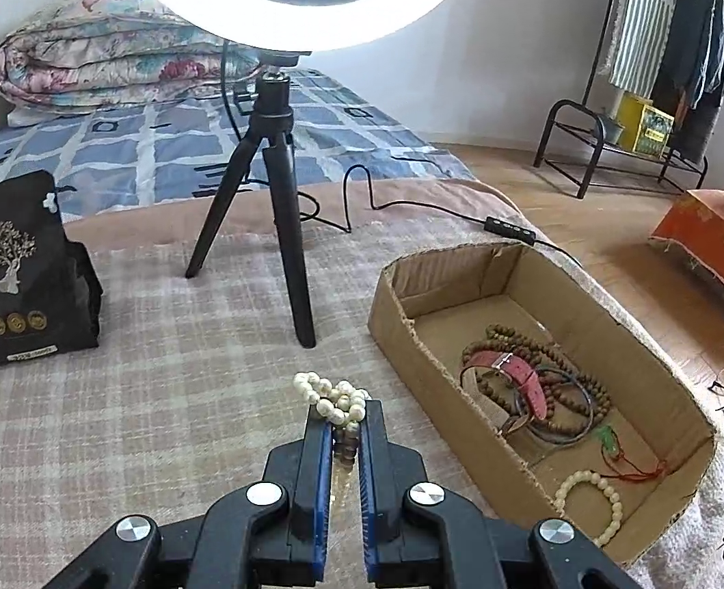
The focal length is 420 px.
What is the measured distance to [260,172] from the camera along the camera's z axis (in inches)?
23.31

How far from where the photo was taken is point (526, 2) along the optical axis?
150.6 centimetres

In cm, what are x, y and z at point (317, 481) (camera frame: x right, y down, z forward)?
(-0.9, 3.9, 8.2)

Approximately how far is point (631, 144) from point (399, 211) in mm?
1895

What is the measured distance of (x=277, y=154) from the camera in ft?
0.931

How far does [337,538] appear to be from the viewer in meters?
0.209

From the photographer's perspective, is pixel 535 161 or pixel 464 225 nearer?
pixel 464 225

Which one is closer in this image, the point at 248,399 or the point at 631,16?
the point at 248,399

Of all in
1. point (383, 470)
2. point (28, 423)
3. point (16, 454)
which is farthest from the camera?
point (28, 423)

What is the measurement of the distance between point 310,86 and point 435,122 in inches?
33.00

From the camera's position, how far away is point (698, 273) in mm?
1289

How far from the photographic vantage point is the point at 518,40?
64.42 inches

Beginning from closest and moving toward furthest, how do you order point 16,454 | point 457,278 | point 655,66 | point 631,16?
point 16,454 → point 457,278 → point 631,16 → point 655,66

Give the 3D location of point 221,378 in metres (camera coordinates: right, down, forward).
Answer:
(-0.099, 0.060, 0.284)

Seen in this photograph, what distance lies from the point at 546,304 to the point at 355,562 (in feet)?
0.913

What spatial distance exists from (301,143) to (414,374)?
56.8 cm

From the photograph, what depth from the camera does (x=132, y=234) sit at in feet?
1.313

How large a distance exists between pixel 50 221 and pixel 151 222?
0.209m

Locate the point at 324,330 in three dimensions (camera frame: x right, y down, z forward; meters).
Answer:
(-0.030, 0.029, 0.341)

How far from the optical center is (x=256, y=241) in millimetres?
425

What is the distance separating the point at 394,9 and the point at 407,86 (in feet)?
5.140

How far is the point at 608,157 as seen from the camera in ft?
6.930

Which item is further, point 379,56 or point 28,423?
point 379,56
